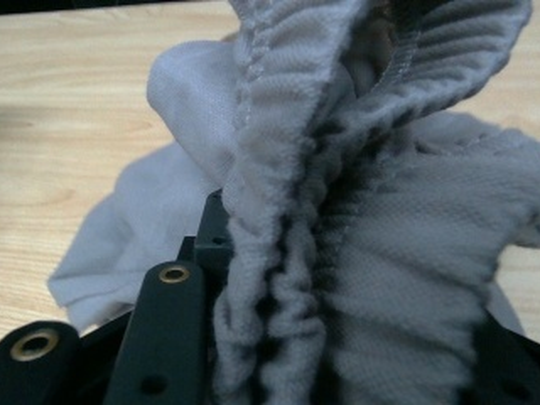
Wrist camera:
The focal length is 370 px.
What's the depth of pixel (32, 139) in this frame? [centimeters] 24.5 cm
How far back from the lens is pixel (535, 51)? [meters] 0.236 m
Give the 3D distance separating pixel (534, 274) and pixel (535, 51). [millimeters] 161 mm
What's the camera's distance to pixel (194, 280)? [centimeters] 7.5 cm
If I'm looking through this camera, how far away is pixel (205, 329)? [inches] 2.5 in
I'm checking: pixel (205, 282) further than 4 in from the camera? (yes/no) no
